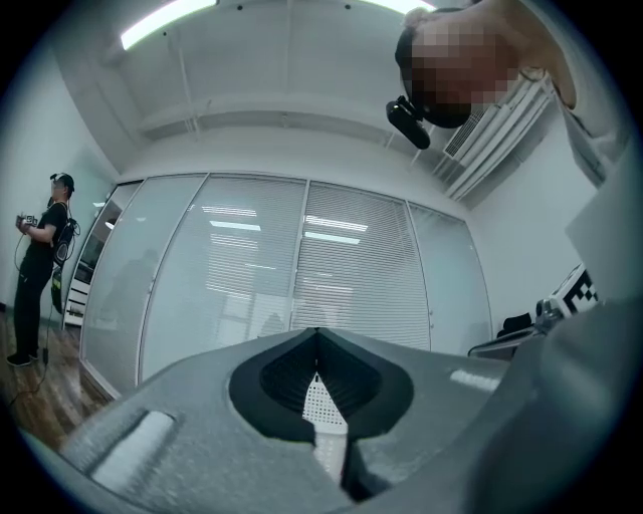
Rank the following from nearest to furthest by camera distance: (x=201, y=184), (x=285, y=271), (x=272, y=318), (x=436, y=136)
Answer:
1. (x=272, y=318)
2. (x=285, y=271)
3. (x=201, y=184)
4. (x=436, y=136)

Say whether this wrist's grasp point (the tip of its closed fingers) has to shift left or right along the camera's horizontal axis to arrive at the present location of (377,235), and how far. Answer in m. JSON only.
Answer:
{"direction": "right", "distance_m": 0.488}

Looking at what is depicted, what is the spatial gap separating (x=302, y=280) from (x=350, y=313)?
0.392m

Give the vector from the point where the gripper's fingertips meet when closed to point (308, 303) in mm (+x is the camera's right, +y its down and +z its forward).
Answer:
(-86, 260, 855)

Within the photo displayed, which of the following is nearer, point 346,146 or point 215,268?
point 215,268

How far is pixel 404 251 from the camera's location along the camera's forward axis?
1257 millimetres

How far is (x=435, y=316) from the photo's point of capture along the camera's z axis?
3.407 ft

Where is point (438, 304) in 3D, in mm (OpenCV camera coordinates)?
(1016, 422, 1086)

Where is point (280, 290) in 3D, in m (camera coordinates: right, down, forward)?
(-0.264, 0.229, 0.969)

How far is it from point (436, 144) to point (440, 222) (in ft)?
4.322

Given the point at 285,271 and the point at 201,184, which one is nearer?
the point at 285,271

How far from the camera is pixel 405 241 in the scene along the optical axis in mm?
1307

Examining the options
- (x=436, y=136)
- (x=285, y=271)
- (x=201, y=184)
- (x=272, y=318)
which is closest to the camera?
(x=272, y=318)

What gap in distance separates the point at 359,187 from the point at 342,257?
83.9 cm

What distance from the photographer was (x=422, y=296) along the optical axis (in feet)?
3.608

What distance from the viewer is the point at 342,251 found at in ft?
3.817

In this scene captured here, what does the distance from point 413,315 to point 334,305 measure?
2.106 feet

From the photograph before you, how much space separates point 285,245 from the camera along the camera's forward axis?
1.108 metres

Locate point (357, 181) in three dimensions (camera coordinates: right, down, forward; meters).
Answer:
(0.399, -0.825, 1.545)

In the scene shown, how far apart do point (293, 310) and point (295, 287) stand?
153 mm

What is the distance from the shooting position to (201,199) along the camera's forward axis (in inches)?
45.95

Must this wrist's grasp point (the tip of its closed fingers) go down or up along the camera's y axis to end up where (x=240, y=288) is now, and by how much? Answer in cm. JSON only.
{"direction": "down", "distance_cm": 16.4}

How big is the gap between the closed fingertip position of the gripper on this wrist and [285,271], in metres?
0.953

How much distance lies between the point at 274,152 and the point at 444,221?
224.5cm

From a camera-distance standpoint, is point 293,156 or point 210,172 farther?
point 293,156

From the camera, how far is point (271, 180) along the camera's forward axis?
137.8cm

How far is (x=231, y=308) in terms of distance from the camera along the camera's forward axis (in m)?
0.866
